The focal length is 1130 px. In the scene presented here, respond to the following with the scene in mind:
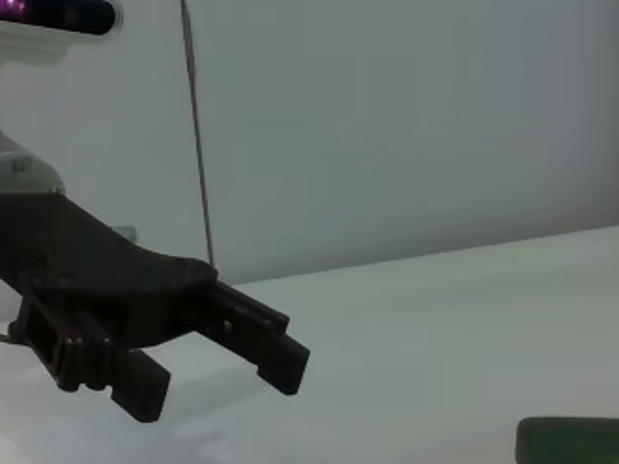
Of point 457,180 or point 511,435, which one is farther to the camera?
point 457,180

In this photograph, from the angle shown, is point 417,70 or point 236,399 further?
point 417,70

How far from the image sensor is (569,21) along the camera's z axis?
3.068 ft

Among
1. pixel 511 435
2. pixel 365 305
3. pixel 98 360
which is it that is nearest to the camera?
pixel 98 360

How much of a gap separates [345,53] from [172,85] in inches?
5.42

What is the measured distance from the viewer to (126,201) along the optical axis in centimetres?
85.9

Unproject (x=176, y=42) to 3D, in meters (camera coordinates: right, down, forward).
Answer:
(-0.098, -0.141, 0.836)

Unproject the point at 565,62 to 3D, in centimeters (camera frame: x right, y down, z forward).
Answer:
(21.4, -14.2, 94.4)

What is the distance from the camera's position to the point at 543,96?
946 millimetres

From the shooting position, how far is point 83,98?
2.713ft

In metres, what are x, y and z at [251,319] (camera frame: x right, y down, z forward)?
(-0.022, 0.033, 0.424)

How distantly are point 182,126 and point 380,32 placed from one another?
0.567ft

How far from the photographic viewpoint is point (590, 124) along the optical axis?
38.09 inches

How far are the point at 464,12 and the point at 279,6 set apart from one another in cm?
15.5

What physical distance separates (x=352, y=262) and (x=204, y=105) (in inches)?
7.24

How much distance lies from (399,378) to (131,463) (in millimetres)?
170

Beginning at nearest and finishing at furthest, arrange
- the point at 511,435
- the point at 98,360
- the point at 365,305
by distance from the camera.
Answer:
the point at 98,360 → the point at 511,435 → the point at 365,305

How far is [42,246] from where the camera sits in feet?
1.40

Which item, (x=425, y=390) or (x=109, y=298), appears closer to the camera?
(x=109, y=298)

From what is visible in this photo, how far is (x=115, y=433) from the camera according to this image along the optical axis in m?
0.62

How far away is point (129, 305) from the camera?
40.0 cm

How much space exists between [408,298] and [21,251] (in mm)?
436

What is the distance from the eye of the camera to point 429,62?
0.91 meters
